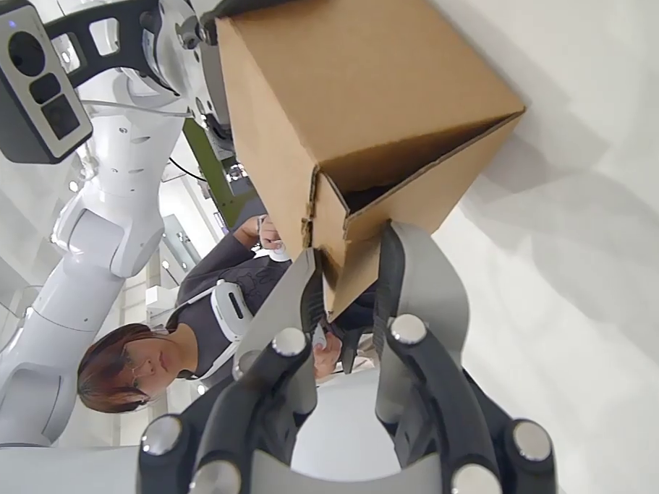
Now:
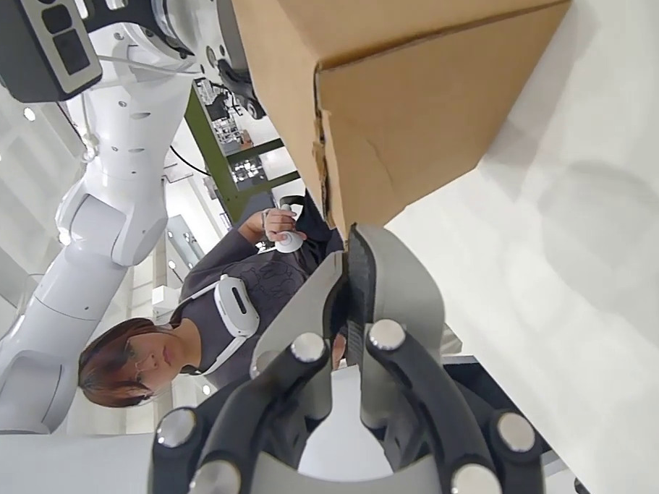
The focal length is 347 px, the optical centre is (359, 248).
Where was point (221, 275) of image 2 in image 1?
[218, 280]
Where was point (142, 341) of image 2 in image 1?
[139, 347]
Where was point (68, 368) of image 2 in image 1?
[67, 379]
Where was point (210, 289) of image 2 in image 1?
[207, 294]
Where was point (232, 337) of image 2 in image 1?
[229, 342]
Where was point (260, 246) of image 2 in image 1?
[255, 250]
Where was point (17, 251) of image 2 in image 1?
[9, 252]
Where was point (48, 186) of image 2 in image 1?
[39, 187]
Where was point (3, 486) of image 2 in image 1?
out of view
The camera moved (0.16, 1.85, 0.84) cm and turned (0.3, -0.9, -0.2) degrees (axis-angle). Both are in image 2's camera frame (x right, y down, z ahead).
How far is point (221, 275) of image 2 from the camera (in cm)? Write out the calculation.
In image 1: (218, 280)
Lens distortion: small
Without the rotation = (218, 280) rotated by (-0.3, 0.9, 0.2) degrees = (224, 281)
Shift in y = 281 - 275 = 6 px, too small to triangulate
Estimated depth: about 93.2 cm
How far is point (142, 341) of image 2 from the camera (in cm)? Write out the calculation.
In image 1: (139, 347)
Lens distortion: small
Without the rotation = (139, 347) rotated by (-0.3, 0.9, 0.2) degrees = (146, 347)
Shift in y = 347 - 341 = 6 px, too small to triangulate
Estimated depth: about 77.4 cm
